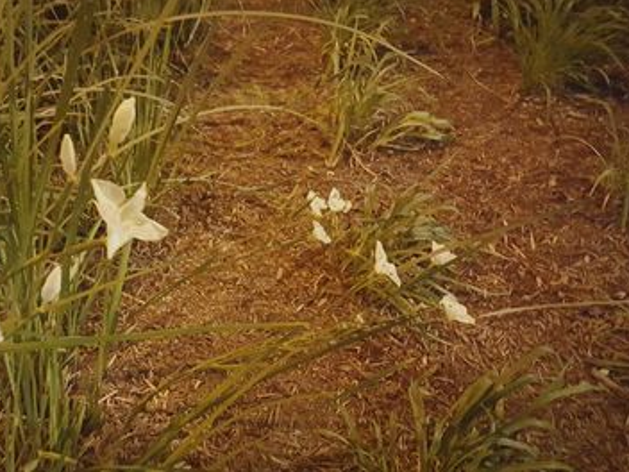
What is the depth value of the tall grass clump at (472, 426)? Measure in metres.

about 1.63 meters

